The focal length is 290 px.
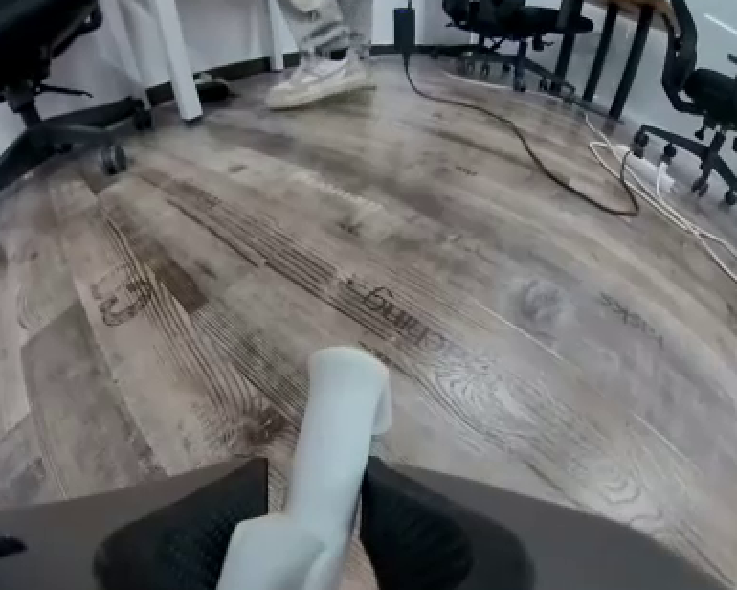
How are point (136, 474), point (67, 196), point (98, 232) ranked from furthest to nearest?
point (67, 196) > point (98, 232) > point (136, 474)

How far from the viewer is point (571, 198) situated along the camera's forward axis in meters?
0.453

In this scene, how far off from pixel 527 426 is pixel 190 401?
26.3 centimetres

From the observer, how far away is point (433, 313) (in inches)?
10.44

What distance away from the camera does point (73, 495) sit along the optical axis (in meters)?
0.120

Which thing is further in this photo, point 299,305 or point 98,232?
point 98,232

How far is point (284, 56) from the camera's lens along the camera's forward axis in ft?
4.190

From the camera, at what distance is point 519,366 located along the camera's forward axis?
23.4cm

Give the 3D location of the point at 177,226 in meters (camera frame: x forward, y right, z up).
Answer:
(0.337, -0.255, 0.098)

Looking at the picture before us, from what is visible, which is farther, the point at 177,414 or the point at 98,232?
the point at 98,232

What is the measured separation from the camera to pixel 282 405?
197 mm

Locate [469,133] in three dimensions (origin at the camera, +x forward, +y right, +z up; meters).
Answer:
(0.619, 0.237, 0.366)

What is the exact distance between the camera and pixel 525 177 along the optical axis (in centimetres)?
48.2

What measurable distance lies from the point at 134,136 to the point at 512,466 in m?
1.112

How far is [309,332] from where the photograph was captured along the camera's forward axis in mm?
242

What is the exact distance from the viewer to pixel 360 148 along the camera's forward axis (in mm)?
511

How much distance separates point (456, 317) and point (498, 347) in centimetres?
4.6

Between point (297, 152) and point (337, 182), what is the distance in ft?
0.495

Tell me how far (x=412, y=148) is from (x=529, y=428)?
1.624ft

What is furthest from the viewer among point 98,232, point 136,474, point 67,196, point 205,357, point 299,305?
point 67,196

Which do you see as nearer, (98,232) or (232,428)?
(232,428)

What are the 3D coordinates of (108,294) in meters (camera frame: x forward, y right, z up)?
(0.253, -0.297, 0.007)

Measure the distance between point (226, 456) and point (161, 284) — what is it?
0.207 metres
